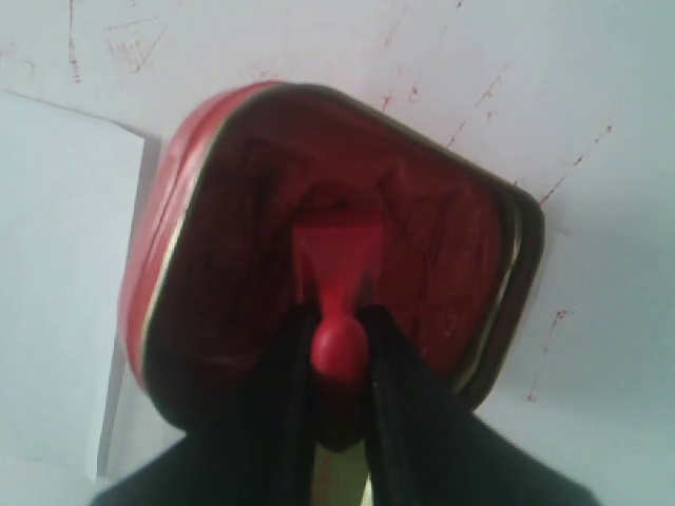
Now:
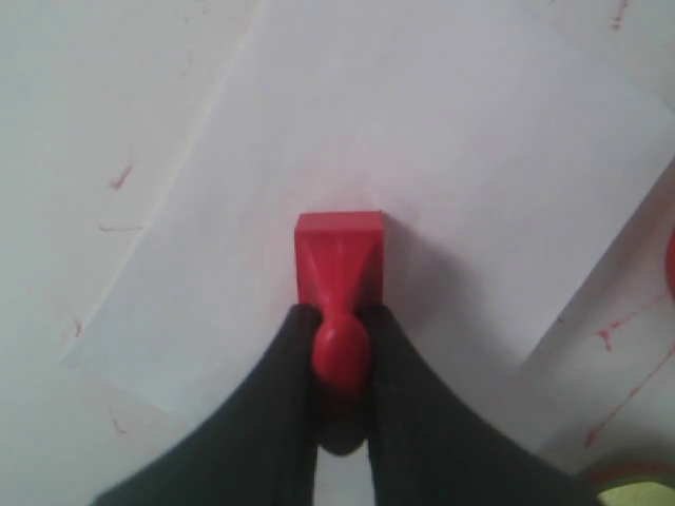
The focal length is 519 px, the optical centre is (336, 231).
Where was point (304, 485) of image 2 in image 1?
on the gripper
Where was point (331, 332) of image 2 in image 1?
moved
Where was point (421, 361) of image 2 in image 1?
on the gripper
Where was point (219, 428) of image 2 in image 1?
on the gripper
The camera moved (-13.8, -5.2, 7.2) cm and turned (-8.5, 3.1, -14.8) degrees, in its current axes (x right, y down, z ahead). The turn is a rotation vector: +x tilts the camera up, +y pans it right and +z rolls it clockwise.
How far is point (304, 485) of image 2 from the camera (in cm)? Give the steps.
Match in image 1: it moves with the camera, so can't triangulate
Depth: about 9.6 cm
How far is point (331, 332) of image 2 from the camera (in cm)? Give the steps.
Match in image 1: it moved, so can't triangulate
Depth: about 9.6 cm
